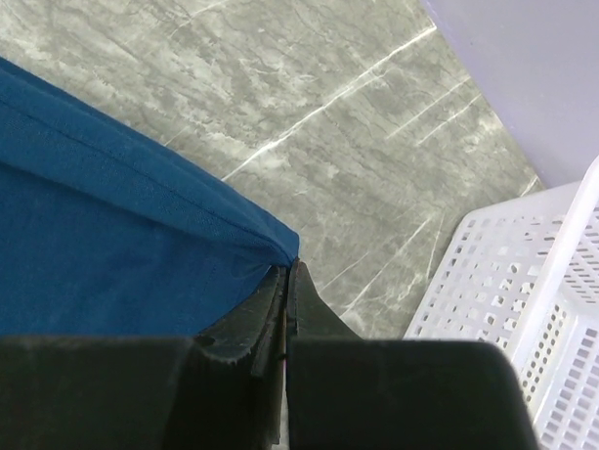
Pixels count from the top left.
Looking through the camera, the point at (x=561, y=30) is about twenty-two centimetres away.
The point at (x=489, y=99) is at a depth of twenty-nine centimetres.
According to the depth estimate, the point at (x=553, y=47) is twenty-three centimetres from the camera.
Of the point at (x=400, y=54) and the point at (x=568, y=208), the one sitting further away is the point at (x=400, y=54).
